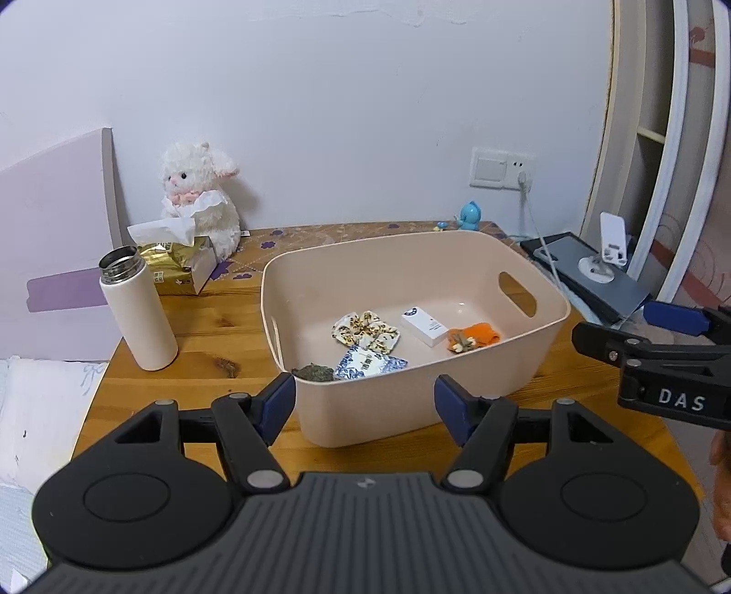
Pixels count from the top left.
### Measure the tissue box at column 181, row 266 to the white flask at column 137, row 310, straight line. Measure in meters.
0.174 m

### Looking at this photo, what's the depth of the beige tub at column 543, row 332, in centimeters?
28.1 cm

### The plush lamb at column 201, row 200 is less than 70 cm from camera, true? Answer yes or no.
yes

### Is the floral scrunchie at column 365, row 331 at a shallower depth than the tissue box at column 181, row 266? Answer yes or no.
yes

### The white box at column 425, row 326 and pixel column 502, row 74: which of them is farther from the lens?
pixel column 502, row 74

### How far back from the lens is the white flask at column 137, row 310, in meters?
0.322 m

